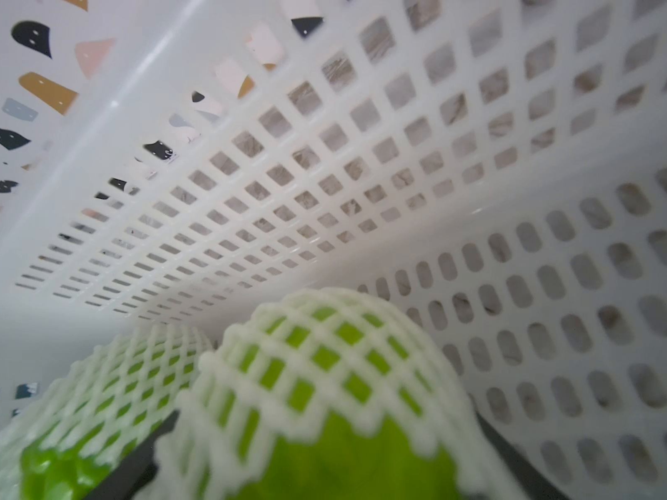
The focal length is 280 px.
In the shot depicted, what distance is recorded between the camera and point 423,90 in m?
0.068

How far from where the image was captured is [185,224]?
10.0 cm

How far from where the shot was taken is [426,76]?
0.066 meters

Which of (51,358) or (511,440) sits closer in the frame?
(511,440)

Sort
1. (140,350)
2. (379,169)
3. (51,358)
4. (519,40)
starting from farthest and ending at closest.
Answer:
(51,358) → (140,350) → (379,169) → (519,40)

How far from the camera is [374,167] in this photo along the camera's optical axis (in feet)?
0.286

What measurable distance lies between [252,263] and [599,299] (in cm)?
12.2

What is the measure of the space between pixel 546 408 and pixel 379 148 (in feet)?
0.298

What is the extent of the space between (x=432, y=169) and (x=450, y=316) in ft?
0.170

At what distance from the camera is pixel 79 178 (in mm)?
81

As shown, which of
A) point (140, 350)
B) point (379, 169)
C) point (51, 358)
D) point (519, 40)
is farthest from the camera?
point (51, 358)

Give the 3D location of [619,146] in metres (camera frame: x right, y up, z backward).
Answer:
(0.083, 0.028, -0.085)

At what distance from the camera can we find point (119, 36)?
18.2 centimetres

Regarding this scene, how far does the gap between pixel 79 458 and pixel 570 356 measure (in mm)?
162

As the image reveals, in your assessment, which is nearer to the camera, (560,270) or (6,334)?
(560,270)

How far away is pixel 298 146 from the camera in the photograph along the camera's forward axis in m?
0.078

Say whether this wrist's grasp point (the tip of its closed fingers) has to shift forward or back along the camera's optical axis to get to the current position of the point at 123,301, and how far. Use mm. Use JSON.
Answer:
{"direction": "forward", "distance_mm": 42}

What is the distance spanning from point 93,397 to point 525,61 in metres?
0.169

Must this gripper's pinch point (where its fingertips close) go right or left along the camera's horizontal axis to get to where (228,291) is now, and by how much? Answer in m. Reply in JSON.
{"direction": "left", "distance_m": 0.050}

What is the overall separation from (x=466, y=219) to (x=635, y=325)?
53 mm

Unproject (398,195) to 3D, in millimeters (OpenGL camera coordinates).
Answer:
(22, 18, -98)

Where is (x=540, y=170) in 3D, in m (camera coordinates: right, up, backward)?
(0.066, 0.024, -0.093)

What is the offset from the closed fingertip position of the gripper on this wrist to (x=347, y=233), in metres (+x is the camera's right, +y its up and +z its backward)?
(0.008, 0.056, -0.017)

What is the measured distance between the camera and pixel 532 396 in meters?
0.092

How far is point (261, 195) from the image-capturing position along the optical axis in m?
0.095

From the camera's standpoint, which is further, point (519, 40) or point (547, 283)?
point (547, 283)

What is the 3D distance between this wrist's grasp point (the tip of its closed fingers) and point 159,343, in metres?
0.084
